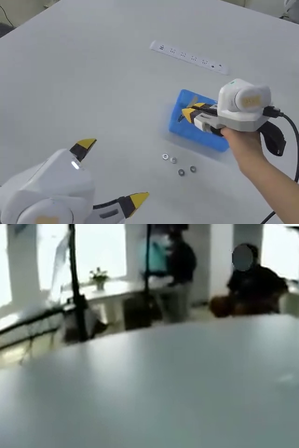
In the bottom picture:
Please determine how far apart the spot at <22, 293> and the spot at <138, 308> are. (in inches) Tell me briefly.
The distance from the spot at <22, 293> to the spot at <138, 308> is 96.6 in.
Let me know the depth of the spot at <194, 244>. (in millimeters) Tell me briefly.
The z-distance from the camera to the spot at <194, 244> is 4041 mm.
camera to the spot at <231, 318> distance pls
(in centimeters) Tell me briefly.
Relative to the camera, the spot at <231, 318> sits at a depth of 84.1 cm.
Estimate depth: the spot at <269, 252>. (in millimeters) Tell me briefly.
The distance between the lens and the spot at <269, 252> is 4238 mm.
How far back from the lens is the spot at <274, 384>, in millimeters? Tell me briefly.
The estimated depth of the spot at <274, 384> from the camera is 361 mm.
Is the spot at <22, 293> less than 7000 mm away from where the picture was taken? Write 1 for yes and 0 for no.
1
